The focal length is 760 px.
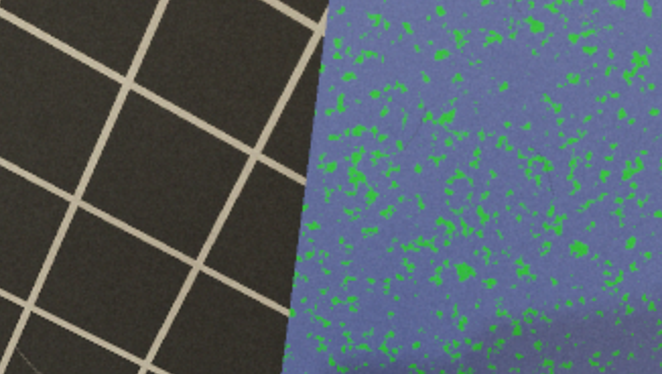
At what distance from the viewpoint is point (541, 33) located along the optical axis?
0.121m

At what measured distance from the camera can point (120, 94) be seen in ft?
0.440

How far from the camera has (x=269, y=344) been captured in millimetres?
144

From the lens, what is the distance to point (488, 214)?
0.428 feet
